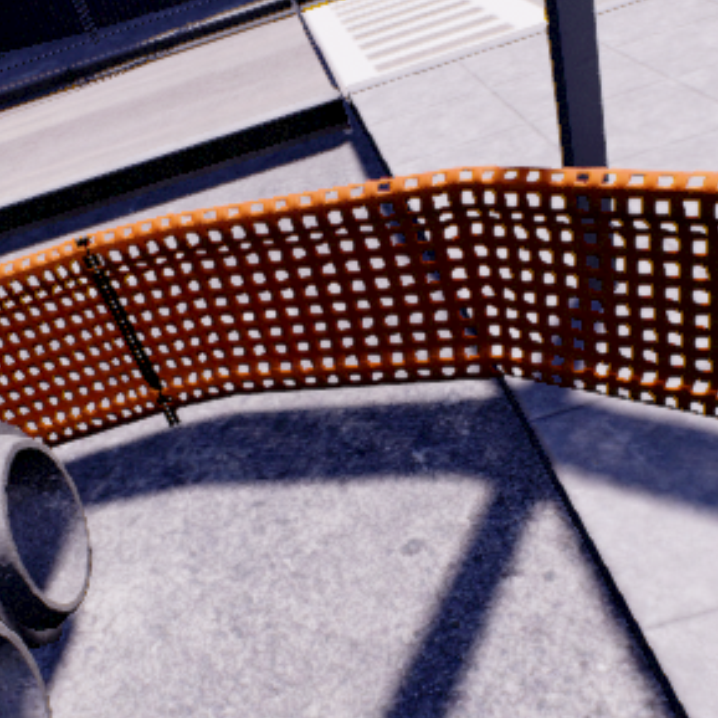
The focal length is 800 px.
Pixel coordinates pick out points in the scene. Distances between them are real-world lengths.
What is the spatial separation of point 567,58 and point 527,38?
568 centimetres

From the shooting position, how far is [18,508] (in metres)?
4.04

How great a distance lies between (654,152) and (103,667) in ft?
16.3

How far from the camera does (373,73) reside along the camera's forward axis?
1057 cm

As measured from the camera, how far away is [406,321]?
4197mm

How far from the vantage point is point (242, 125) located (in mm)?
9170

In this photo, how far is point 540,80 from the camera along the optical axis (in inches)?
307

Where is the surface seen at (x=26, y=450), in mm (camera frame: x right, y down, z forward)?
(-1610, 450, 3781)

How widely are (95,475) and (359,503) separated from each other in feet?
5.67

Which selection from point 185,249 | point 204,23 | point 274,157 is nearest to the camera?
point 185,249

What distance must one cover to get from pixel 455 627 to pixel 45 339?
9.17ft

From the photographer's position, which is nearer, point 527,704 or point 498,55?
point 527,704

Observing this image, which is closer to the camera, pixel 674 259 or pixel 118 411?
pixel 674 259

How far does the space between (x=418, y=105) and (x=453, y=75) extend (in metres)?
0.80

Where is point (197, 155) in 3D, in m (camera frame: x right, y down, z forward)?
(-1.87, -2.32, 9.17)

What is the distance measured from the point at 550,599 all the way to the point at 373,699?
801 mm

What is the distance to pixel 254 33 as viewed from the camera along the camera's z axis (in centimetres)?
1494

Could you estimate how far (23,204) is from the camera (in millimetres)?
9159

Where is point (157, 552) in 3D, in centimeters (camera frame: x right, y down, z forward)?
(-102, 99, 396)

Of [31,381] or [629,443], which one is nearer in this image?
[629,443]

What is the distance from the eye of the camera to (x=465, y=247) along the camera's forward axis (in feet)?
12.7

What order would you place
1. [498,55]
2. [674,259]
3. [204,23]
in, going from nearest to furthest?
[674,259], [498,55], [204,23]

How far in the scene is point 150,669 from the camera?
337 centimetres
